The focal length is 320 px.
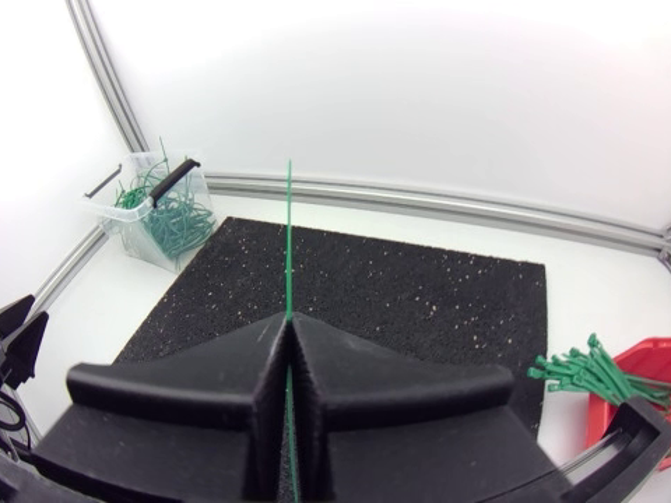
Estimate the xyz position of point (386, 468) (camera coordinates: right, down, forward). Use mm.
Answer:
(7, 27, 33)

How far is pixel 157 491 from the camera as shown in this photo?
0.024 metres

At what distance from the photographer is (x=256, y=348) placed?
64mm

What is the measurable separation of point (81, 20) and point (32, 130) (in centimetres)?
30.6

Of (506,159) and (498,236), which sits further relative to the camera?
(498,236)

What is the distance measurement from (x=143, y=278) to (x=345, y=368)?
24.80 inches

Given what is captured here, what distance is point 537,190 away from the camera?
479 mm

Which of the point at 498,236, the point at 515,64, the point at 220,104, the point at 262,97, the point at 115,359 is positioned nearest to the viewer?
the point at 515,64

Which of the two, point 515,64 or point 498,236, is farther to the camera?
point 498,236

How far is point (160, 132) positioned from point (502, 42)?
79.7 cm

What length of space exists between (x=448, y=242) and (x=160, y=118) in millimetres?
726

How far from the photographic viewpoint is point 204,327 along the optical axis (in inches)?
17.37

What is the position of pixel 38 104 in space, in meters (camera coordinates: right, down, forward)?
(-0.674, -0.340, 0.428)

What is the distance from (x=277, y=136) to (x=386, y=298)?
1.268ft

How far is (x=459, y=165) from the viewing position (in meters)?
0.513

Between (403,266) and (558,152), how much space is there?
0.332 metres

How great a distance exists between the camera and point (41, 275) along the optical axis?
0.527 m

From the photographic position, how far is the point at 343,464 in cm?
3.4

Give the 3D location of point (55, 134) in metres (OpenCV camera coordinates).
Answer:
(-0.658, -0.276, 0.497)

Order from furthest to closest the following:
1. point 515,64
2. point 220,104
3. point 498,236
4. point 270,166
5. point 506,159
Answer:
point 270,166, point 220,104, point 498,236, point 506,159, point 515,64

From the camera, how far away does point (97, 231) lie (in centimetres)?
65.3

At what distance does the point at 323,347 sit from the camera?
0.066 m

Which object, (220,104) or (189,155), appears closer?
(189,155)
